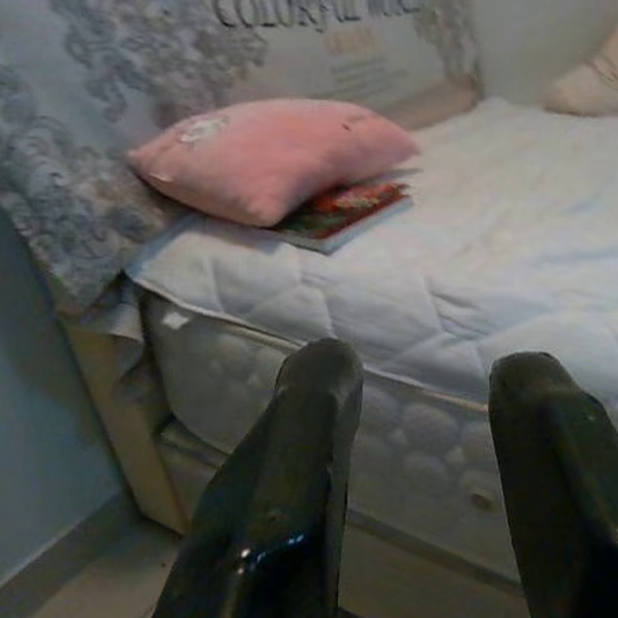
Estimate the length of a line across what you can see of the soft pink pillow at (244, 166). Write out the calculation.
Actual size ≈ 36.3 cm
Edges: (158, 190), (400, 125)
Size in the image = sqrt((400 - 158)^2 + (190 - 125)^2) = 251 px
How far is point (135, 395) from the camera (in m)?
0.797
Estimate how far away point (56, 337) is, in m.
0.841
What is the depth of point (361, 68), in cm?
109.4
